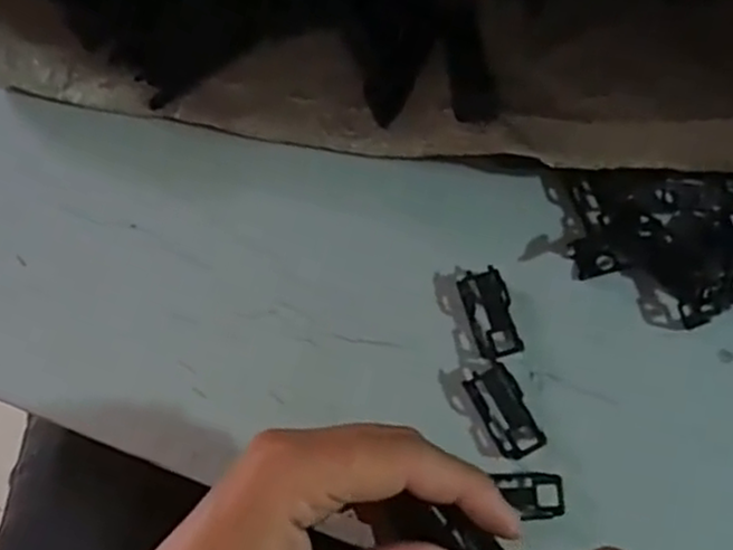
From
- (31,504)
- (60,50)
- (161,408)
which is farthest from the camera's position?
(31,504)

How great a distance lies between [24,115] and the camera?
0.377m

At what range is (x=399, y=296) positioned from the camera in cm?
36.2

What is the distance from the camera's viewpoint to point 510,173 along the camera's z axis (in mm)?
380

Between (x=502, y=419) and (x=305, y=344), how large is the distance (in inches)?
3.57

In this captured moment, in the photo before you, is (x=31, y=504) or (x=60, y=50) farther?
(x=31, y=504)

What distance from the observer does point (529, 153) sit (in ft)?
1.184

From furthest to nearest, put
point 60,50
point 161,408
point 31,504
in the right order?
1. point 31,504
2. point 60,50
3. point 161,408

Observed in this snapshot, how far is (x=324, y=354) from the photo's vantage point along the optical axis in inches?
13.92

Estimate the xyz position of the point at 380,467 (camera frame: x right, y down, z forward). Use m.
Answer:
(0.004, 0.057, 0.236)

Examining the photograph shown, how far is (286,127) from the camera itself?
0.382 metres

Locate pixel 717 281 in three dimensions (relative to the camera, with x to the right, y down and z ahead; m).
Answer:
(0.157, 0.003, 0.360)

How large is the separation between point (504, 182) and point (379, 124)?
0.065 m

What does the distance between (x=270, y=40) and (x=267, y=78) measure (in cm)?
2.0

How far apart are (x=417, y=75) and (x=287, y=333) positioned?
135 millimetres

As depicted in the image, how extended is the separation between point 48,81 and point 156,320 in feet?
0.421

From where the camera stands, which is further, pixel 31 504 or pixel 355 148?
pixel 31 504

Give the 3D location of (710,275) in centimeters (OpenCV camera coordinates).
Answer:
(15.5, 0.0, 36.4)

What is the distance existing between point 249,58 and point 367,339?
0.491ft

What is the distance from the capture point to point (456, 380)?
35.3 centimetres

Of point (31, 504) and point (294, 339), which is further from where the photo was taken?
point (31, 504)

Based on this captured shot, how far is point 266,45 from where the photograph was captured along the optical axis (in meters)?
0.391

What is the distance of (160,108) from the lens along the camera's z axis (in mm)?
374
